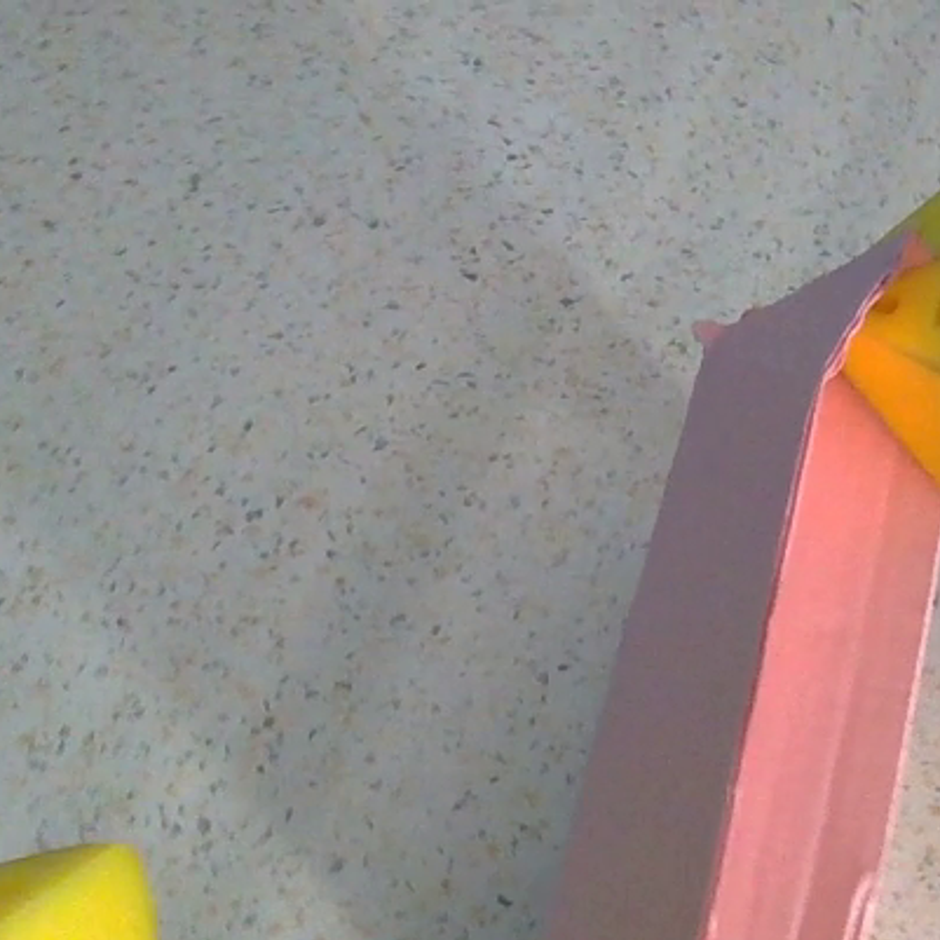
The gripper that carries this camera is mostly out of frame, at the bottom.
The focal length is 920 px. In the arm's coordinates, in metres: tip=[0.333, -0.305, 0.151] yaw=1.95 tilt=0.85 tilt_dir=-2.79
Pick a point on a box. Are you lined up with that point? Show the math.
Box: at (777, 751)
Spot straight below the gripper: (596, 901)
Offset right in the image: about 0.025 m
Offset up in the image: about 0.019 m
Image right, in the arm's axes = (cos(yaw), sin(yaw)) = (cos(1.95), sin(1.95)) = (-0.370, 0.929)
Image up, in the arm's axes = (-sin(yaw), cos(yaw)) = (-0.929, -0.370)
Move = offset right * image right + offset up * image up = 0.025 * (-0.370, 0.929) + 0.019 * (-0.929, -0.370) = (-0.027, 0.016) m
Goal = tip + move = (0.333, -0.305) + (-0.027, 0.016) = (0.306, -0.289) m
Length of the move = sqrt((-0.027)^2 + 0.016^2) = 0.031 m
Lined up (within 0.02 m)? 0.031 >= 0.02, so no
